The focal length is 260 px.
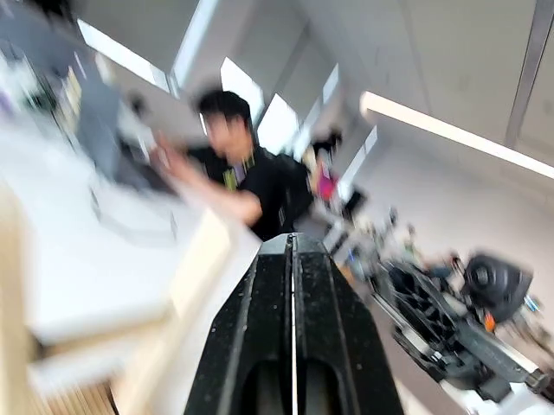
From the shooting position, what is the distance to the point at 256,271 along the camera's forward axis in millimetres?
68

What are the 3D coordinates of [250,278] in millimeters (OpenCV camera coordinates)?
(-9, 14, 67)

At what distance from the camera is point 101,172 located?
0.785 metres

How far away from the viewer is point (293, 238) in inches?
3.37

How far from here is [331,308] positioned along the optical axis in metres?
0.059

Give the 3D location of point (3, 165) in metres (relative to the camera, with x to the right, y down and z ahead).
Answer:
(-0.648, -0.135, 0.596)

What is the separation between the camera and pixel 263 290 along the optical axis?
2.48 inches

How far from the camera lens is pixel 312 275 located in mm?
67

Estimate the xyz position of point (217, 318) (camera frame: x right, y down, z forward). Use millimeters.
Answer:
(-16, 22, 61)

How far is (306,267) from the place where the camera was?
6.9cm

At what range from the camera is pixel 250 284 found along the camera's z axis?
65mm

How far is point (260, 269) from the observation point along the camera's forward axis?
6.9 cm
